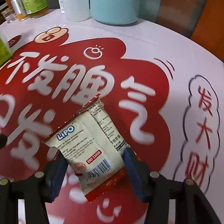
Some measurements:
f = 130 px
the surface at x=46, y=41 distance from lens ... 20.4 cm
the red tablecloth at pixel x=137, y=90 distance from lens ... 16.8 cm
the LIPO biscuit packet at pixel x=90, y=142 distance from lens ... 10.3 cm
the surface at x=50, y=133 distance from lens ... 13.6 cm
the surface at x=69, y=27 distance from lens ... 22.8 cm
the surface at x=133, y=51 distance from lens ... 20.1 cm
